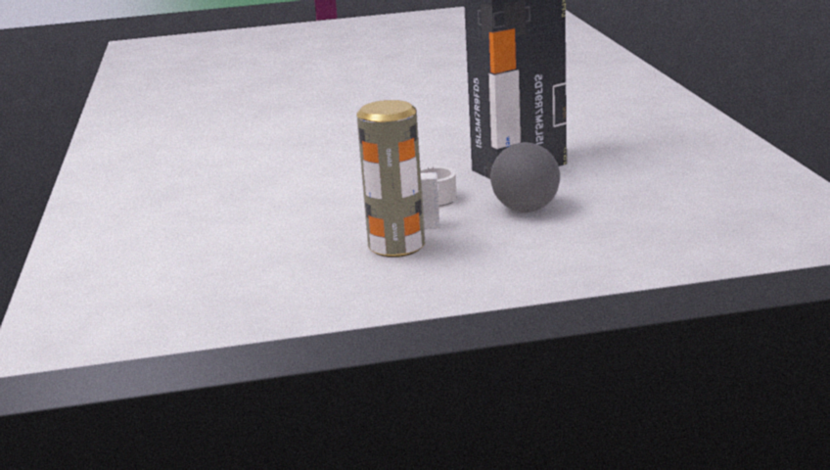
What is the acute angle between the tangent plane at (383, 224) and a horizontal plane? 90°
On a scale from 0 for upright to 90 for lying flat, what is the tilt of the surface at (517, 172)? 28°
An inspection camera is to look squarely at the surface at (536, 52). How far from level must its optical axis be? 0°
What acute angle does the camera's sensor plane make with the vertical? 23°
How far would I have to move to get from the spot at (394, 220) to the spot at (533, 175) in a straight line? 147 millimetres
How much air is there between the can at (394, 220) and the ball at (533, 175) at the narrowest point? 85 millimetres
